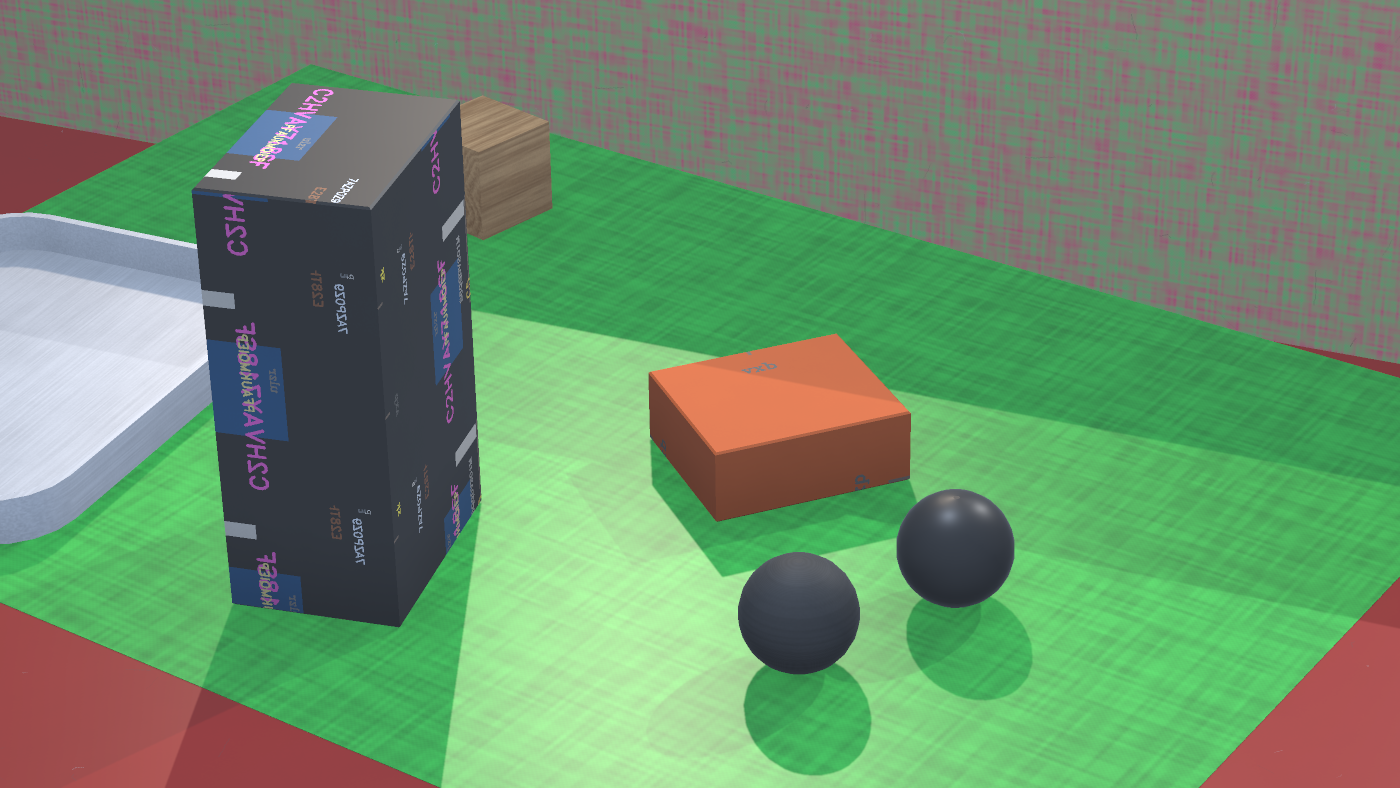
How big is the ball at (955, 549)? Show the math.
Physical size ≈ 4.2 cm
Opposite edges: (955, 489), (955, 607)
Size in the image = 607 - 489 = 118 px
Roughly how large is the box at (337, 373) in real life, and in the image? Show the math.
Physical size ≈ 19.3 cm
Opposite edges: (322, 86), (351, 620)
Size in the image = √((351 - 322)² + (620 - 86)²) = 535 px
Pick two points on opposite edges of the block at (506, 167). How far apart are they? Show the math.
Physical size ≈ 5.6 cm
Opposite edges: (503, 104), (510, 227)
Size in the image = √((510 - 503)² + (227 - 104)²) = 123 px
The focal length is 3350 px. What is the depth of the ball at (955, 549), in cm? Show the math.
Depth = focal length × physical size / size in the image = 3350 × 4.2 / 118 = 119.2 cm
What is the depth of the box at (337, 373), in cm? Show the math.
Depth = focal length × physical size / size in the image = 3350 × 19.3 / 535 = 120.9 cm
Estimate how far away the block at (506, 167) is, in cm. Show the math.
Depth = focal length × physical size / size in the image = 3350 × 5.6 / 123 = 152.5 cm
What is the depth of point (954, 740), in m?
1.142
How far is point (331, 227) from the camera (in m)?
1.134
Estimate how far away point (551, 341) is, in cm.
139.7
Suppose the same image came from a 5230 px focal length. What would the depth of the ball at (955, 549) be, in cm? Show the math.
Depth = focal length × physical size / size in the image = 5230 × 4.2 / 118 = 186.2 cm
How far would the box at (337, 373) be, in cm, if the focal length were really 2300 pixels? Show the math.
Depth = focal length × physical size / size in the image = 2300 × 19.3 / 535 = 83.0 cm
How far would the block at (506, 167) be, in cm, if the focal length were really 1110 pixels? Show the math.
Depth = focal length × physical size / size in the image = 1110 × 5.6 / 123 = 50.5 cm
